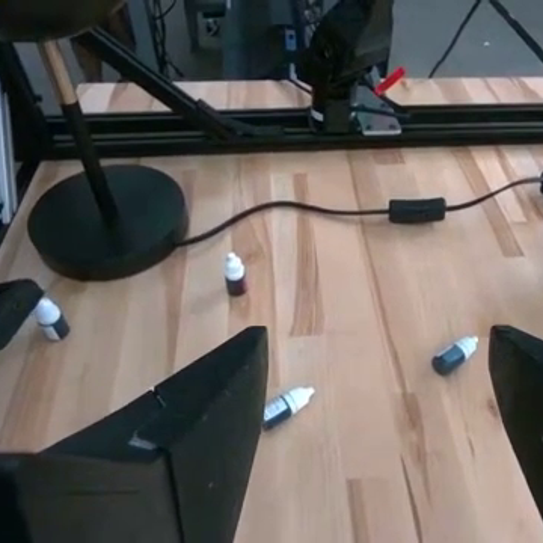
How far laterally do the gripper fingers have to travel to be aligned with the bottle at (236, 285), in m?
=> left by 0.110 m
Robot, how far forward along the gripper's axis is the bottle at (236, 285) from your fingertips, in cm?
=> approx. 32.3 cm
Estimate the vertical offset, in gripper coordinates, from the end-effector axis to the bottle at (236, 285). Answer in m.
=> down by 0.119 m
